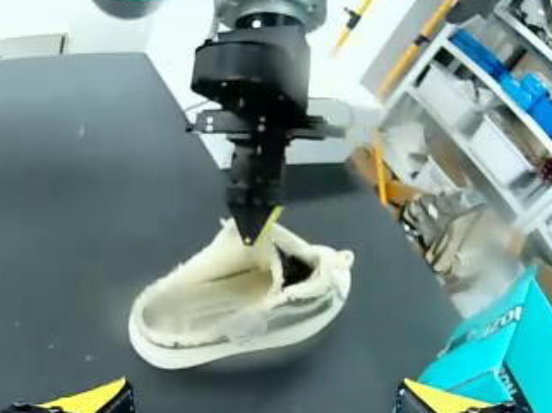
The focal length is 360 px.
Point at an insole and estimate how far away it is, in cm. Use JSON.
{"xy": [196, 307], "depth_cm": 32.8}
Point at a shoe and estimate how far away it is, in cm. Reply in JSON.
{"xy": [239, 299], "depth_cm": 32.7}
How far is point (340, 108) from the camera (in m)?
0.276
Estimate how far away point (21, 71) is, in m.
0.447
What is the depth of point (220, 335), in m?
0.309
